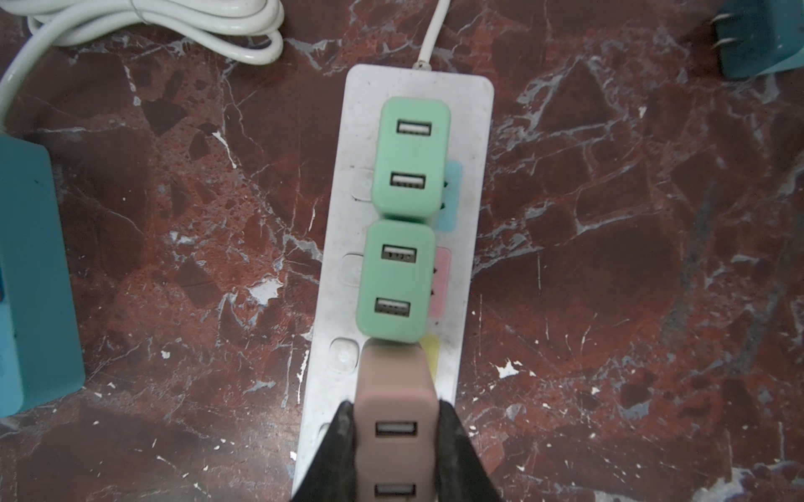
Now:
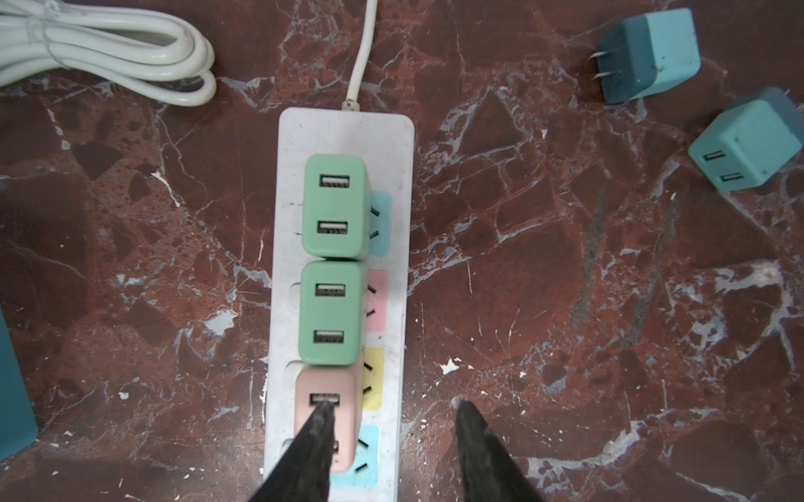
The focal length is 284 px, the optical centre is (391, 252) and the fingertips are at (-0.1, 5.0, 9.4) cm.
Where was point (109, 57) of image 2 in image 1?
[186, 9]
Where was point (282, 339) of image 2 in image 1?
[329, 312]
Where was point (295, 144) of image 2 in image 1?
[361, 102]
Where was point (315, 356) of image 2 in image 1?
[374, 327]
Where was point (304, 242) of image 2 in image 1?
[374, 197]
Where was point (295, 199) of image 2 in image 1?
[357, 161]
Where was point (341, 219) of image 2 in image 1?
[418, 172]
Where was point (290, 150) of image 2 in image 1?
[356, 109]
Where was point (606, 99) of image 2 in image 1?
[726, 73]
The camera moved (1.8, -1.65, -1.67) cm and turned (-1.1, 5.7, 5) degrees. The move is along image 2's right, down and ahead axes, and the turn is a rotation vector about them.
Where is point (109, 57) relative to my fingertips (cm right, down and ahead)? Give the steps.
In image 1: (186, 9)
Lens distortion: small
Corrected for the turn = (186, 9) rotated by (1.1, -5.7, -5) degrees = (112, 0)
Disparity in y = 0 - 57 = -57 px
Pixels from centre = 0 - 252 = -252 px
Depth = (focal length × move down - pixels from centre × move ahead) / disparity = (284 × (-1.65) - (-252) × (-1.67)) / (-57) = (-468.6 - 420.84) / (-57) = -889.44 / (-57) = 15.6 cm
Right of the camera ≈ -15.5 cm
Down from the camera ≈ -10.1 cm
From the fingertips = (right, down, depth) - fingertips = (-15.5, -10.1, 15.6) - (-0.1, 5.0, 9.4) = (-15.4, -15.1, 6.2) cm
Between the fingers? no
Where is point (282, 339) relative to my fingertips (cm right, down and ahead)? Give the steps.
In image 1: (329, 312)
Lens distortion: small, but non-square pixels can throw off triangulation
Depth by eye ≈ 16.2 cm
Right of the camera ≈ -6.2 cm
Down from the camera ≈ 4.6 cm
From the fingertips = (right, down, depth) - fingertips = (-6.2, 4.6, 16.2) - (-0.1, 5.0, 9.4) = (-6.1, -0.4, 6.8) cm
Between the fingers? no
